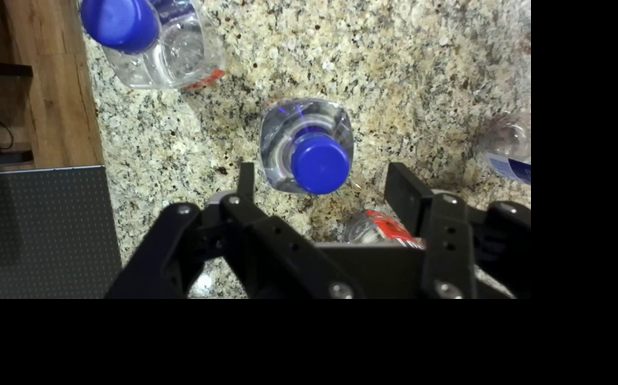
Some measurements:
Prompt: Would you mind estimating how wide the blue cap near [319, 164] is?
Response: 28 millimetres

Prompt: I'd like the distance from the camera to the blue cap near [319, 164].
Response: 153 millimetres

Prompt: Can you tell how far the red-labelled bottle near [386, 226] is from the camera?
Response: 300 millimetres

